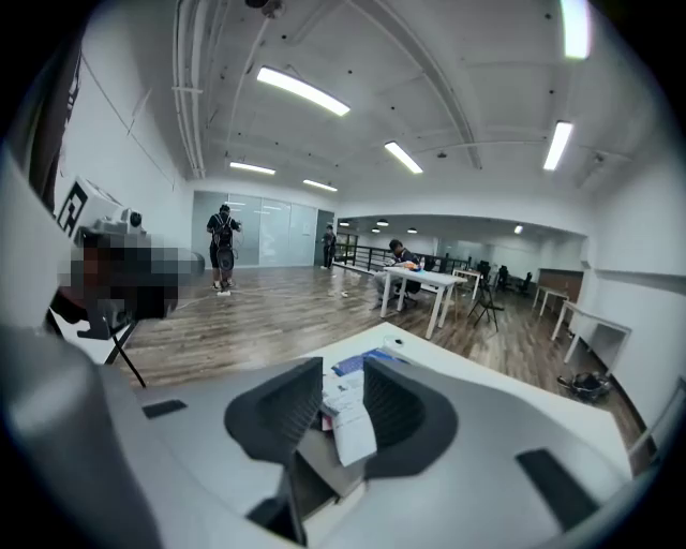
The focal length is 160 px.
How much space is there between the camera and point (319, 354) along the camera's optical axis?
36.3cm

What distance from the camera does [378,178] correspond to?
194.36 inches

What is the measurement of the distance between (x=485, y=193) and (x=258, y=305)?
5206 millimetres

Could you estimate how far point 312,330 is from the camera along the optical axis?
72.09 inches

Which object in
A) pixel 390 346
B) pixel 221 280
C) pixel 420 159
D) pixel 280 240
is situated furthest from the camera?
pixel 280 240

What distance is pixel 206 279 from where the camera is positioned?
9.869 ft

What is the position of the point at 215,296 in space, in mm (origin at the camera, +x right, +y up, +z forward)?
(-2163, -318, 2288)

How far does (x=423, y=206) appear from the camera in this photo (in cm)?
403.2

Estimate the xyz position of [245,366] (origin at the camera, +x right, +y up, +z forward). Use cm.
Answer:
(-81.5, -73.1, 111.5)

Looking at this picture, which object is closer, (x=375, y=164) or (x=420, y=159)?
(x=420, y=159)

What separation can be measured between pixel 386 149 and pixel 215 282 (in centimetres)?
491.1

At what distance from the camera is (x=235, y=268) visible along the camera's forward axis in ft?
14.402

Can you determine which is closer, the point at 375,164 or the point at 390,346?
the point at 390,346

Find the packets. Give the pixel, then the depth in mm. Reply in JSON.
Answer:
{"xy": [351, 424], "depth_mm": 139}

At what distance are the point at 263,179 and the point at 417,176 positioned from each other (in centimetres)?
476.1

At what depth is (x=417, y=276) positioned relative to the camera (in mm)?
1918

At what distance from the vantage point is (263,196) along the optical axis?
4591 millimetres

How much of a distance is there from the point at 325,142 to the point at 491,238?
572.2 cm
